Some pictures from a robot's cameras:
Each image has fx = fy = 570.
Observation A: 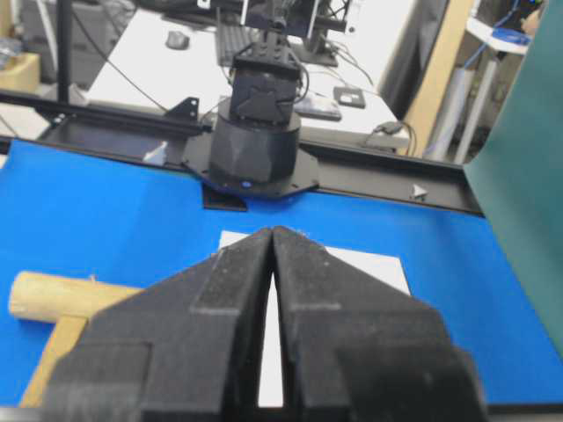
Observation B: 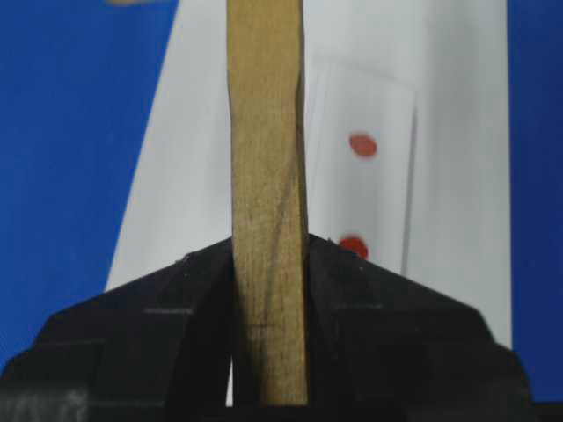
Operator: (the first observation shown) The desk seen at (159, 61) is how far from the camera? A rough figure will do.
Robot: 132 centimetres.
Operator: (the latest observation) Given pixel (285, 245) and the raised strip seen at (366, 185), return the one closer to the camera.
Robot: Pixel (285, 245).
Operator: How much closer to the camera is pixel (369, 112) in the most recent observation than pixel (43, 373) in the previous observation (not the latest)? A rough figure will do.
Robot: 12 centimetres.
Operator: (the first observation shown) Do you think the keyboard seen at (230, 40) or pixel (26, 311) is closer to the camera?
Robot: Pixel (26, 311).
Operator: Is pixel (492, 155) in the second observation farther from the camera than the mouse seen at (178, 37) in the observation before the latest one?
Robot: No.
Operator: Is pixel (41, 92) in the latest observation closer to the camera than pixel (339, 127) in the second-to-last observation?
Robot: Yes.
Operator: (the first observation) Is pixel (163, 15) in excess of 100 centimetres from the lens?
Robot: Yes.
